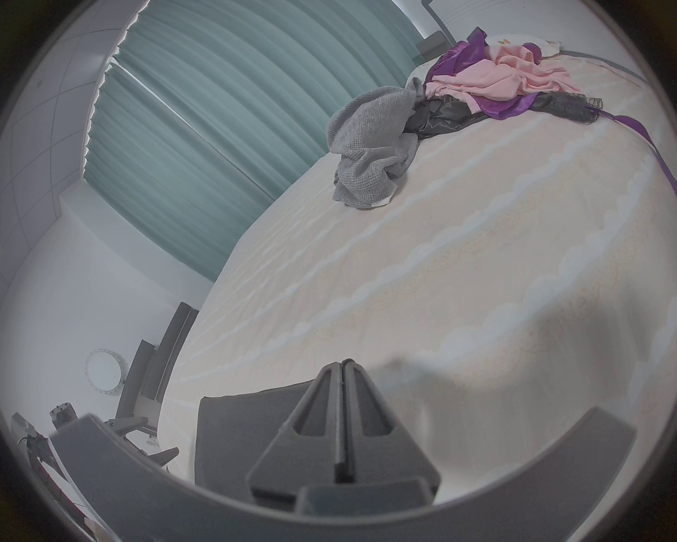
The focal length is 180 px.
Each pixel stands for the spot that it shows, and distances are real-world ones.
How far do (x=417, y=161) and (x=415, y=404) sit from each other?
11.19 inches

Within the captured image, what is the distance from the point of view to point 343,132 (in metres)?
0.232

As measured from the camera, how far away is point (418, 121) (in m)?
0.242

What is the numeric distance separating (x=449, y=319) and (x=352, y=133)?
0.248 metres

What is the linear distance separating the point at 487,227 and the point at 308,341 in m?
0.183

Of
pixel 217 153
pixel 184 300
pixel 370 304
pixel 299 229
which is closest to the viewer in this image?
pixel 370 304

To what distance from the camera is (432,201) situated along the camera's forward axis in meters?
0.165

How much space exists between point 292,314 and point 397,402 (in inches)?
6.12

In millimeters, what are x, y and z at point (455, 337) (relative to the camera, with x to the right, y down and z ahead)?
(68, 38, 91)

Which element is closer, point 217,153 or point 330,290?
point 330,290

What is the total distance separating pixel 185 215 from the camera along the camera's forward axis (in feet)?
5.073

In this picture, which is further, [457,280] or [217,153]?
[217,153]

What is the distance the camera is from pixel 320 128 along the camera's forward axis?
1.118m

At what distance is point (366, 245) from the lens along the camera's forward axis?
197mm

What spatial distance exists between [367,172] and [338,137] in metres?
0.115

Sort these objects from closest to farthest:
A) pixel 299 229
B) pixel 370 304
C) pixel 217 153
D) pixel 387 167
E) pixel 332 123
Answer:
pixel 370 304, pixel 387 167, pixel 332 123, pixel 299 229, pixel 217 153

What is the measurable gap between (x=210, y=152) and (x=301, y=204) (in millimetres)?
1369

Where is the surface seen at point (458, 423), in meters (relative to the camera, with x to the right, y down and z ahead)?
(0.060, 0.076, 0.064)

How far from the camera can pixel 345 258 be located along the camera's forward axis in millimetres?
209

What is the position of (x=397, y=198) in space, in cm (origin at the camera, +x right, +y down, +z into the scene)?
(7.2, -8.9, 20.8)

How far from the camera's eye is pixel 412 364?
0.100 meters

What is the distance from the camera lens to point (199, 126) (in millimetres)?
976

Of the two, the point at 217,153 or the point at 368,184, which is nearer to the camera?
the point at 368,184
